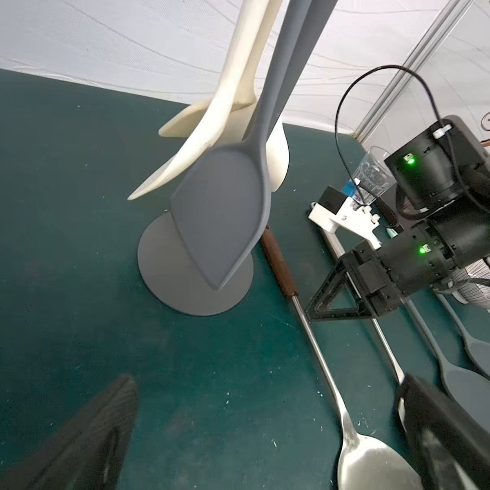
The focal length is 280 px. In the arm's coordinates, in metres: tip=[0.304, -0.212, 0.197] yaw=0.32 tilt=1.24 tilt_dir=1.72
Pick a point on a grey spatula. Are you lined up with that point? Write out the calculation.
Grey spatula: at (484, 400)
Spot straight below the gripper: (169, 453)
Offset right in the image ≈ 0.391 m
Offset up in the image ≈ 0.065 m
Image right, in the arm's axes = (cos(yaw), sin(yaw)) = (cos(0.32), sin(0.32)) = (0.949, 0.315)
Image up, in the arm's axes = (-sin(yaw), cos(yaw)) = (-0.315, 0.949)
Move = offset right · image right + offset up · image up = 0.391 · (0.949, 0.315) + 0.065 · (-0.315, 0.949) = (0.351, 0.185) m
New position = tip + move = (0.304, -0.212) + (0.351, 0.185) = (0.655, -0.027) m
Length of the move = √(0.351² + 0.185²) = 0.397 m
Lined up (within 0.02 m)? 0.397 ≥ 0.02, so no
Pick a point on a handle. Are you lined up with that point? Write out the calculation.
Handle: at (272, 250)
Spot straight below the gripper: (169, 453)
Offset right in the image ≈ 0.082 m
Offset up in the image ≈ 0.207 m
Image right, in the arm's axes = (cos(yaw), sin(yaw)) = (cos(0.32), sin(0.32)) = (0.949, 0.315)
Image up, in the arm's axes = (-sin(yaw), cos(yaw)) = (-0.315, 0.949)
Move = offset right · image right + offset up · image up = 0.082 · (0.949, 0.315) + 0.207 · (-0.315, 0.949) = (0.013, 0.222) m
New position = tip + move = (0.304, -0.212) + (0.013, 0.222) = (0.317, 0.010) m
Length of the move = √(0.013² + 0.222²) = 0.222 m
Lined up (within 0.02 m)? 0.222 ≥ 0.02, so no
